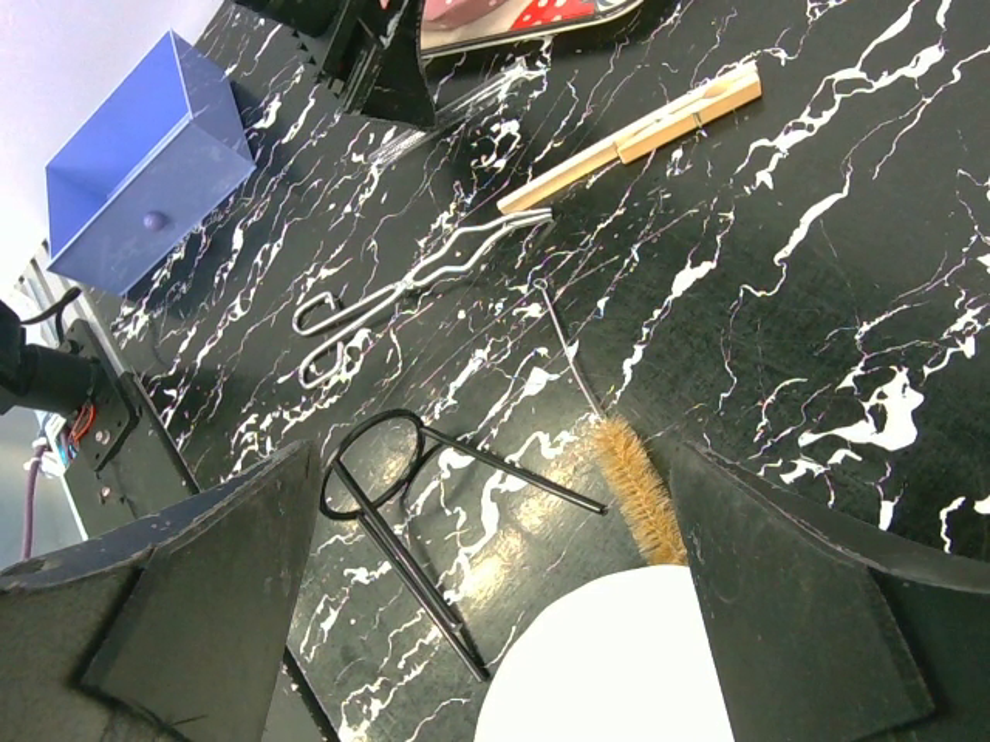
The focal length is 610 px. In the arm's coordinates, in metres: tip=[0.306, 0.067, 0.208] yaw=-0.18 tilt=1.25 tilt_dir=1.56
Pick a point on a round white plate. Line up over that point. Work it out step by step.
Round white plate: at (604, 657)
Spot straight below the gripper: (664, 523)
Offset right in the picture ~ -0.032 m
Offset up in the picture ~ -0.062 m
Picture right, in the arm's axes = (cos(yaw), sin(yaw)) = (cos(-0.18), sin(-0.18)) = (0.984, -0.179)
Picture up, in the arm's axes = (-sin(yaw), cos(yaw)) = (0.179, 0.984)
Move = offset right * picture right + offset up * picture up = -0.032 * (0.984, -0.179) + (-0.062) * (0.179, 0.984) = (-0.043, -0.055) m
New position = tip + move = (0.306, 0.067) + (-0.043, -0.055) = (0.263, 0.012) m
Length of the move = sqrt((-0.043)**2 + (-0.055)**2) = 0.070 m
Lined up before the move (within 0.02 m)? 0.070 >= 0.02, so no
